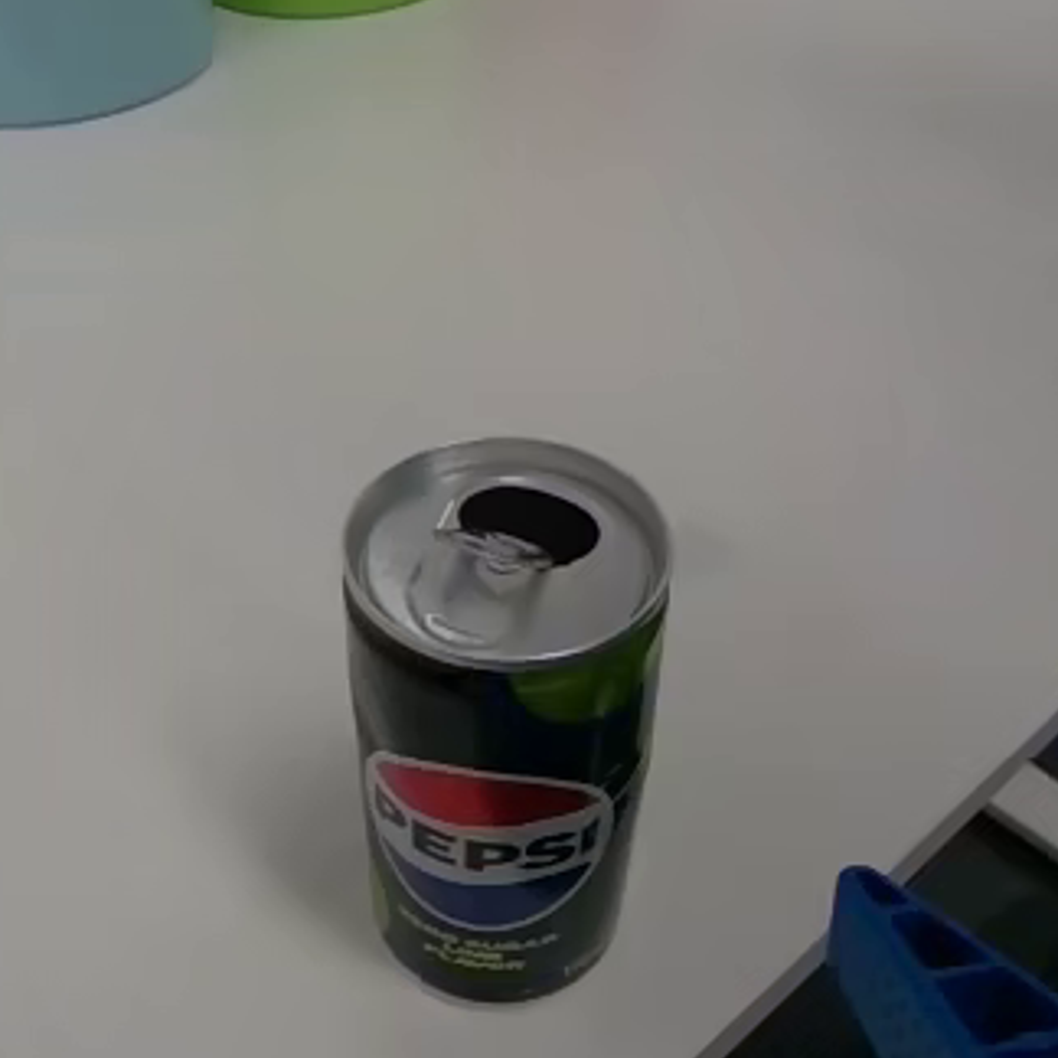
### Looking at the can at pixel column 501, row 648, how wide is it?
4.9 cm.

### Could you estimate how far the can at pixel column 501, row 648 is from the camera?
19.1 cm.

